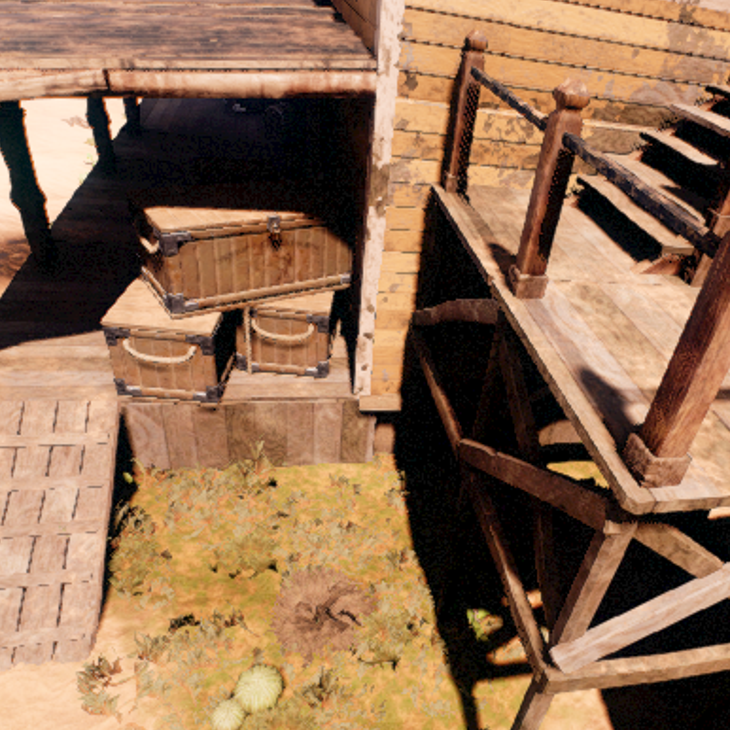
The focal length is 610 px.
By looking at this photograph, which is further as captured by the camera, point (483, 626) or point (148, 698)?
point (483, 626)

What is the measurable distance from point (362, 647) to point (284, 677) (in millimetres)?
675

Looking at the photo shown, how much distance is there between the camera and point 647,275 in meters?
4.13

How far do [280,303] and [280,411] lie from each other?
114 centimetres

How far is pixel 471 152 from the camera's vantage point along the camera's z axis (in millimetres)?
5388

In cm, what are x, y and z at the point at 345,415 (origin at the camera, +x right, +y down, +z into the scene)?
(-18, 58, 683)

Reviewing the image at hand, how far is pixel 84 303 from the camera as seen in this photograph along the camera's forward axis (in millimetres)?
7980

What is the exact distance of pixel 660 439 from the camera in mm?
2177

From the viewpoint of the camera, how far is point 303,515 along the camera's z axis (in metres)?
6.52

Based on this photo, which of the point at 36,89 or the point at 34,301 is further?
the point at 34,301

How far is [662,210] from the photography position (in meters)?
2.26

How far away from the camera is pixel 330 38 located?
5932 mm

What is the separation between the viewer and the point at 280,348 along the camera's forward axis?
684cm

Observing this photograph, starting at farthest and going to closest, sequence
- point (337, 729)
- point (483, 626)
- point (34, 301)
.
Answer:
point (34, 301) → point (483, 626) → point (337, 729)

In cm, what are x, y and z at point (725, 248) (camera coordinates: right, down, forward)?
(118, -38, 186)

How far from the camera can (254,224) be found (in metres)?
6.03

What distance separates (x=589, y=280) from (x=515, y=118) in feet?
6.68

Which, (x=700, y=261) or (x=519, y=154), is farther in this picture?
(x=519, y=154)

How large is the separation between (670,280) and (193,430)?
16.1 ft

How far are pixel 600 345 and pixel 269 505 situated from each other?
431 centimetres

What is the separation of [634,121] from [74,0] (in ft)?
22.7

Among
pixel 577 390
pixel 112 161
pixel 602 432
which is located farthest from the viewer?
pixel 112 161

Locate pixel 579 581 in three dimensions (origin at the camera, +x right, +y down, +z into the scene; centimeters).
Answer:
(104, 106, 275)
